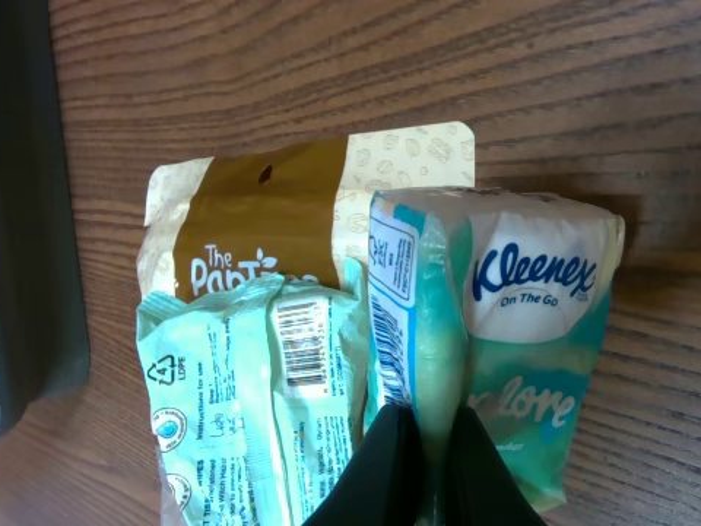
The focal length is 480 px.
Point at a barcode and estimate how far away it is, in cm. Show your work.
Position in the image: (300, 319)
Edges: (300, 303), (300, 393)
Apparent size = 393 - 303 = 90 px
Real size ≈ 2.6 cm
Distance = focal length * real size / apparent size = 480 * 2.6 / 90 = 13.9 cm
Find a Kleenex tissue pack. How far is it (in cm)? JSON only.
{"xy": [495, 260], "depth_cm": 7.9}
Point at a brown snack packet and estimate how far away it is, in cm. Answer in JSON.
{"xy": [265, 212], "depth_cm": 16.0}
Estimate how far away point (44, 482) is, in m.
0.350
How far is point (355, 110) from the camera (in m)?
0.154
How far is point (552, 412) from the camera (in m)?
0.103
